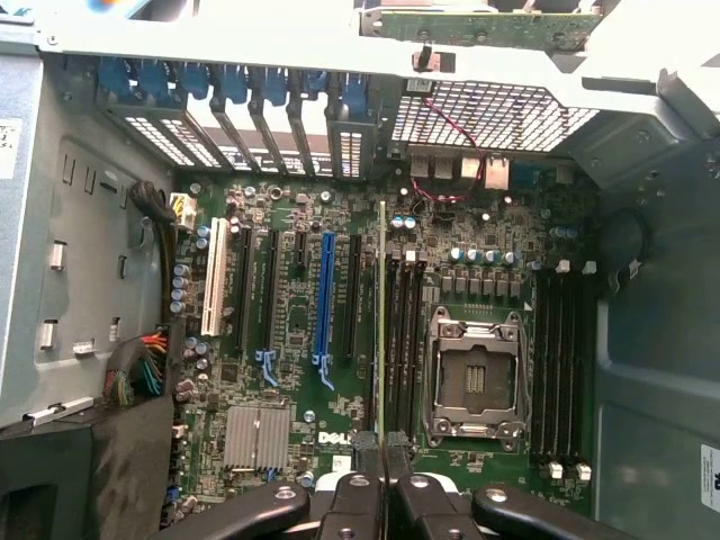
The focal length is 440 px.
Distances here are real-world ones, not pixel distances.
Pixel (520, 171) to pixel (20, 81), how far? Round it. 31 centimeters
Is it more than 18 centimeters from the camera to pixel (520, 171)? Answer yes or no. yes
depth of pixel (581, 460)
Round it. 32 centimeters
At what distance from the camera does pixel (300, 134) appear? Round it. 26 centimeters
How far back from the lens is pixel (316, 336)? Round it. 32 centimeters
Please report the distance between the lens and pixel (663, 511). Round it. 26 centimeters
